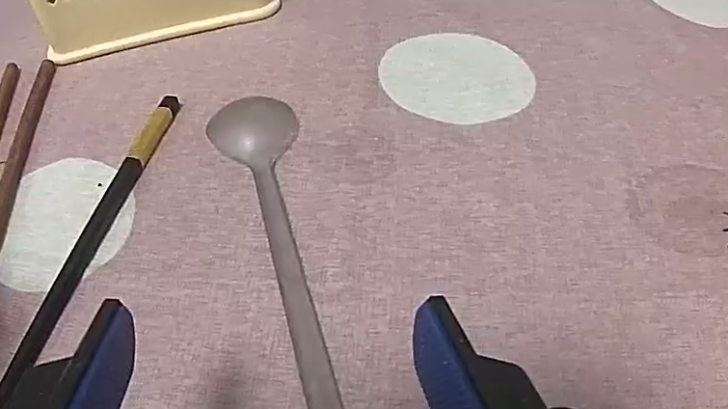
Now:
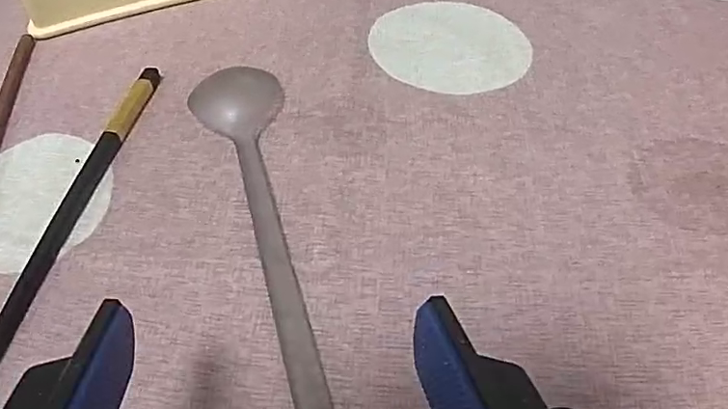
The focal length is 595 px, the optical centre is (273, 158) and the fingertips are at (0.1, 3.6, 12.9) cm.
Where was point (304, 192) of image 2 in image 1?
[318, 217]
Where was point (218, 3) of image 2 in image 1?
[233, 32]
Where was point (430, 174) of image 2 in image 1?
[437, 200]
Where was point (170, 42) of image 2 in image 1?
[186, 71]
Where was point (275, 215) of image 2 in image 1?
[291, 239]
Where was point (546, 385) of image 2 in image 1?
[545, 392]
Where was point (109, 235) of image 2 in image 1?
[132, 257]
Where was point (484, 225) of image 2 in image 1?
[488, 249]
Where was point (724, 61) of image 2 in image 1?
[719, 88]
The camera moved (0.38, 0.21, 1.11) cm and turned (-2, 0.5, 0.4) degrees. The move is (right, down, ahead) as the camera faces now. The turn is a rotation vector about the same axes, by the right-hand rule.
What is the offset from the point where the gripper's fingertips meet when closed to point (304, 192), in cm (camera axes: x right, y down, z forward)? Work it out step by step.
Same point in image 1: (318, 217)
Lens distortion: small
With the camera's turn undone = (318, 217) rotated by (2, -0.5, -0.4) degrees = (313, 196)
Disparity in x = 313 - 304 = 9 px, too small to triangulate
Depth by eye: about 19.8 cm
Right of the camera = (x - centre x) * depth / focal length = (304 - 273) * 19.8 / 595 = 1.0 cm
Down from the camera = (y - centre y) * depth / focal length = (192 - 158) * 19.8 / 595 = 1.1 cm
From the fingertips = (right, down, depth) - fingertips = (1.0, 1.1, 19.8) - (0.1, 3.6, 12.9) = (0.9, -2.5, 6.9) cm
Between the fingers? no
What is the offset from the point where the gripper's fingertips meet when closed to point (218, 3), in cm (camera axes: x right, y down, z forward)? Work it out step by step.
Same point in image 1: (233, 32)
Lens distortion: small
With the camera's turn undone = (233, 32) rotated by (2, -0.5, -0.4) degrees = (226, 10)
Disparity in x = 226 - 218 = 8 px, too small to triangulate
Depth by eye: about 29.5 cm
Right of the camera: about -2.8 cm
Down from the camera: about -7.9 cm
From the fingertips = (right, down, depth) - fingertips = (-2.8, -7.9, 29.5) - (0.1, 3.6, 12.9) = (-2.9, -11.5, 16.6) cm
Between the fingers? no
